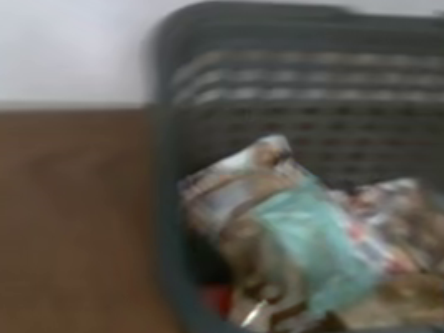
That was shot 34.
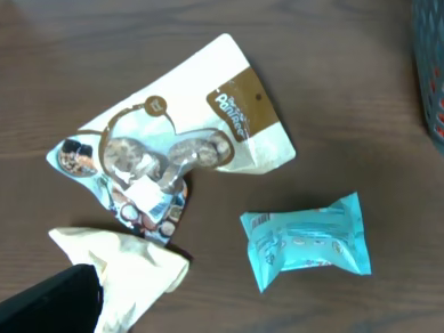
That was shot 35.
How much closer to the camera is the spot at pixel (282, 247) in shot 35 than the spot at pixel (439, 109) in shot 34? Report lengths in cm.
21.5 centimetres
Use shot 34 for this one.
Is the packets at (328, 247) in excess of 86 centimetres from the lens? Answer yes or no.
no
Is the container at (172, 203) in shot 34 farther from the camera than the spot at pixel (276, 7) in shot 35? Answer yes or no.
no
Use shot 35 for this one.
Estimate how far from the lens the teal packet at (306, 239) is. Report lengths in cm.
34.1 centimetres
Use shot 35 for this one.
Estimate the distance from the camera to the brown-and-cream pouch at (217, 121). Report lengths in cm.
42.2 centimetres
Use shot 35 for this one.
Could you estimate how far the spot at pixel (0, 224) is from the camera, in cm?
50.1 centimetres
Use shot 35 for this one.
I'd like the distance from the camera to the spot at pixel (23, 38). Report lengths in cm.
67.6 centimetres
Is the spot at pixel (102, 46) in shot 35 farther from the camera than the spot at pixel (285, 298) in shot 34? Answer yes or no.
yes
